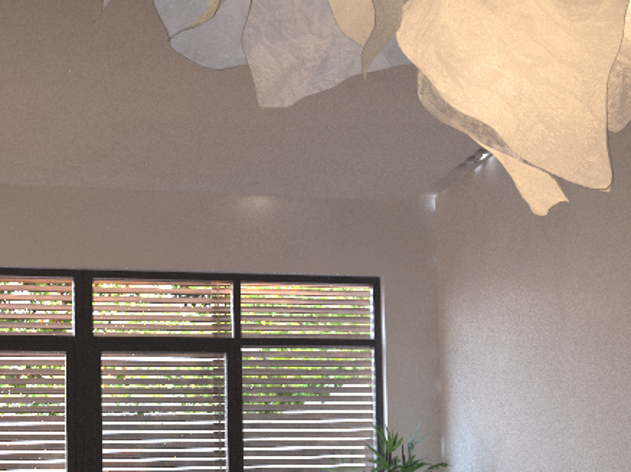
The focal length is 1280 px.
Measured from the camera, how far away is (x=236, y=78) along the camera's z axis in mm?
7013

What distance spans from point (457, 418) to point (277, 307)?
165 centimetres

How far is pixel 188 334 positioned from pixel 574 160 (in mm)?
8668

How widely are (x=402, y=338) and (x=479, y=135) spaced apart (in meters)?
8.54

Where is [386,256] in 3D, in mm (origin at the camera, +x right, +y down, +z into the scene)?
(560, 166, 10045)

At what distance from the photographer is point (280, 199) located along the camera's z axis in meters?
9.95

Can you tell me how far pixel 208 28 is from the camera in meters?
1.65

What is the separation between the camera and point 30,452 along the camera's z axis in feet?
30.6

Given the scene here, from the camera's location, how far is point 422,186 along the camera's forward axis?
30.7 feet

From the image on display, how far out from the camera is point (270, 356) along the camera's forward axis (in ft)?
32.3

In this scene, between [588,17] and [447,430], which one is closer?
[588,17]

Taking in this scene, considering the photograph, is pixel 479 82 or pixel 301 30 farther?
pixel 301 30

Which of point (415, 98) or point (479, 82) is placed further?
point (415, 98)

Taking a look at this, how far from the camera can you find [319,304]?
10.0 m

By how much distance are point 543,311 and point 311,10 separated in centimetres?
656

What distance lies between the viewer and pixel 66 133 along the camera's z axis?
26.2 feet

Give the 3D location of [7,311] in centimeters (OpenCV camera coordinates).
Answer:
(-225, 56, 949)

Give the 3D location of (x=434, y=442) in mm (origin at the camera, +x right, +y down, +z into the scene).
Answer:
(925, 1605, 9819)

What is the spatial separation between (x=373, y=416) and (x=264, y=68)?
851 cm

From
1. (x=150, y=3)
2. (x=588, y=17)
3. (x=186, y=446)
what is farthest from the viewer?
(x=186, y=446)

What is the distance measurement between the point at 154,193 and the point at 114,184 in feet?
1.83

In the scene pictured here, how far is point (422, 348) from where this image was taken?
9.96 metres

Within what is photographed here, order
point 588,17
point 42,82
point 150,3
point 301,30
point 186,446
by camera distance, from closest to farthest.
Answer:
point 588,17, point 301,30, point 150,3, point 42,82, point 186,446
